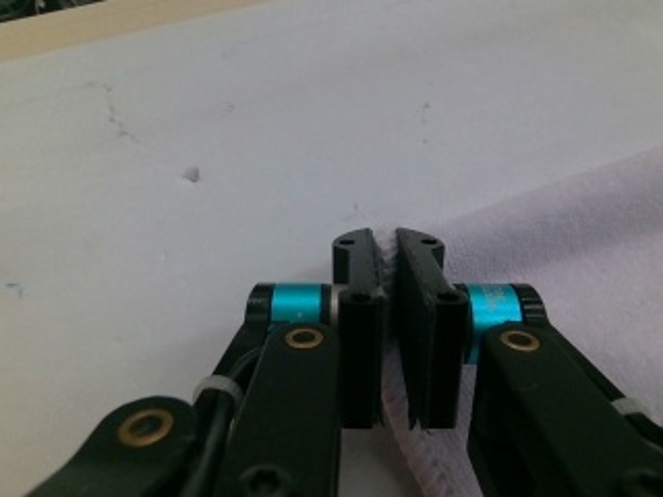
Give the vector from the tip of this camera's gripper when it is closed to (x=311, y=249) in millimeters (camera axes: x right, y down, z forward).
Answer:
(-18, -6, 16)

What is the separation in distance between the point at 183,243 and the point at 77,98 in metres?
0.086

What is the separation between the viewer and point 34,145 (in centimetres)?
15.7

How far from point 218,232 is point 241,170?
0.025m

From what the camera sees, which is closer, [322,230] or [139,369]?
[139,369]

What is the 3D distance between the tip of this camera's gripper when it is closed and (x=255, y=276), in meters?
0.035

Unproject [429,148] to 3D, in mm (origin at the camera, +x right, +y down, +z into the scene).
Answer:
(33, -33, 148)

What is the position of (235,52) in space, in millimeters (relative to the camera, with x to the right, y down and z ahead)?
(-39, -80, 182)

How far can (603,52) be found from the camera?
171mm

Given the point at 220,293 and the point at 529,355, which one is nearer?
the point at 529,355

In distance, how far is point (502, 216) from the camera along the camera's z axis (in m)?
0.113

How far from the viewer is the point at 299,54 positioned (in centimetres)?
17.9

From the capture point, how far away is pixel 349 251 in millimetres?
94

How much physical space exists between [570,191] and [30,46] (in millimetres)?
221

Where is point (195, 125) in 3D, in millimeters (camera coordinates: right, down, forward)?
(-48, -44, 159)

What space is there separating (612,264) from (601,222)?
0.012 meters

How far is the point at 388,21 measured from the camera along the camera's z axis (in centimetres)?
18.9

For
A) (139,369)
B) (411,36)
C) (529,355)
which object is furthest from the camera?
(411,36)

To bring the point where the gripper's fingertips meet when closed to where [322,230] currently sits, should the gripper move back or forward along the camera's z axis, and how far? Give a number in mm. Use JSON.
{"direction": "forward", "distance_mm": 19}

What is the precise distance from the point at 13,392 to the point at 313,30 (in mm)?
165

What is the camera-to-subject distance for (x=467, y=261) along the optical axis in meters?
0.108

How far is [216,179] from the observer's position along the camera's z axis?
144mm

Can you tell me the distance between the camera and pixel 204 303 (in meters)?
0.120

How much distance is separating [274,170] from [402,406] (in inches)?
3.42

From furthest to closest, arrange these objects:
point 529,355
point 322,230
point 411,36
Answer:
point 411,36 > point 322,230 > point 529,355

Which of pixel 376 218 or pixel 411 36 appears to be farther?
pixel 411 36

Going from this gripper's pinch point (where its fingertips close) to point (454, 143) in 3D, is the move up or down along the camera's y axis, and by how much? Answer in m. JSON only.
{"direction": "up", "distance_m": 0.041}
